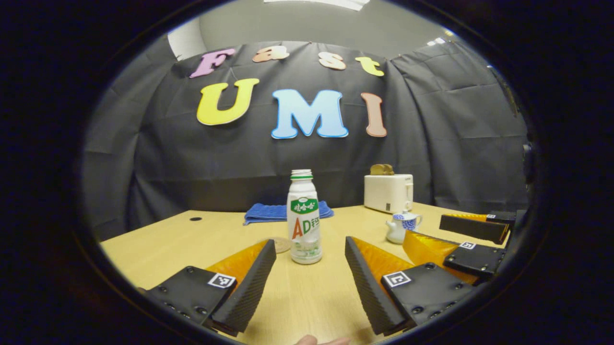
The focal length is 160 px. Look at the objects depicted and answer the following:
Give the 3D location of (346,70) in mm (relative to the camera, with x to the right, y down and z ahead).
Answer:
(269, -805, 791)

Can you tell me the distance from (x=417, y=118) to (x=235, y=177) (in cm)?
118.9

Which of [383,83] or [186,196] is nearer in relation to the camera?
[186,196]

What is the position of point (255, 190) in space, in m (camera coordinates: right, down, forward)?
(-0.240, 0.086, 0.687)

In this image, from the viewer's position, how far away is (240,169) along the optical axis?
0.66 m

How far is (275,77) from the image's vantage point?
27.54 inches

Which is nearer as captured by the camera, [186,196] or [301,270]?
[301,270]

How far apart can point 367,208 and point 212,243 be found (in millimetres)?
662

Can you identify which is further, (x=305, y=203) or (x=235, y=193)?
(x=235, y=193)

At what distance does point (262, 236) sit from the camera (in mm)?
428

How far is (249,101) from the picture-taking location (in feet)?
2.18

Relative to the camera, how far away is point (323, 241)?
15.35 inches

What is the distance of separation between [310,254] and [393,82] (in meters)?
1.35

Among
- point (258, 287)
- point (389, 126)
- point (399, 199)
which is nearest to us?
point (258, 287)

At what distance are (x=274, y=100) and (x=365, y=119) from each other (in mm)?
520

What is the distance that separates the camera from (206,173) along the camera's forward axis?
628 millimetres

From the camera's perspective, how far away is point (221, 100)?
63.1cm

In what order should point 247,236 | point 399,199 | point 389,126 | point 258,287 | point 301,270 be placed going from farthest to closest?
point 389,126, point 399,199, point 247,236, point 301,270, point 258,287

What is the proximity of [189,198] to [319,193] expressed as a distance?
698mm

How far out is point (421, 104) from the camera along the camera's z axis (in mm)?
749

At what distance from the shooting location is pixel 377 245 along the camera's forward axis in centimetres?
32.2

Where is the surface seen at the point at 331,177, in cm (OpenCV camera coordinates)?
(11.8, 1.6, 74.3)

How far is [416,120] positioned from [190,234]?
1384 millimetres
